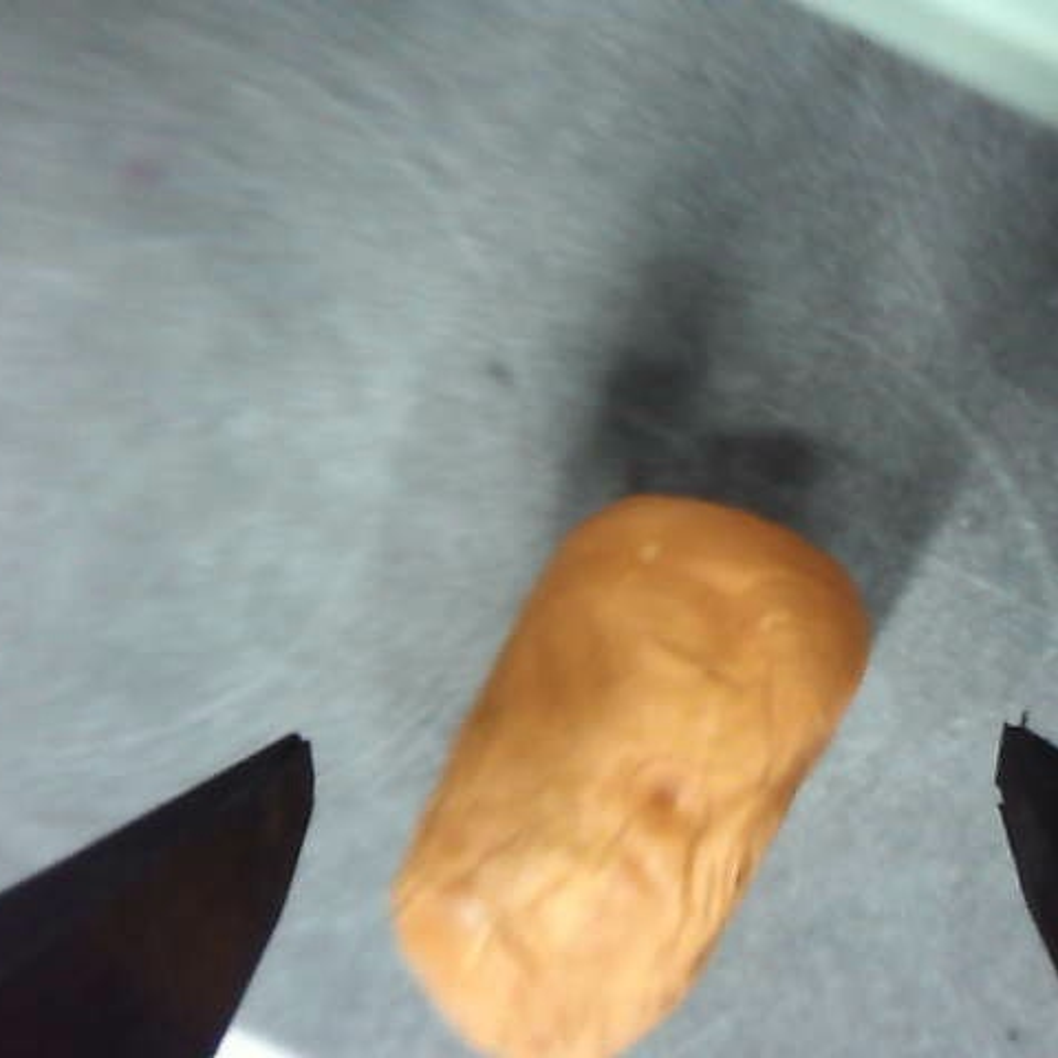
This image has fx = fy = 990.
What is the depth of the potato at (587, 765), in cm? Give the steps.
True size ≈ 4.3 cm
Opposite edges: (473, 705), (762, 857)
Apparent size = √((762 − 473)² + (857 − 705)²) = 327 px
Distance from the camera = focal length × true size / apparent size = 990 × 4.3 / 327 = 13.0 cm
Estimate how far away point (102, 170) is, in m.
0.17
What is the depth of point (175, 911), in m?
0.09
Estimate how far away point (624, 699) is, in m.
0.12
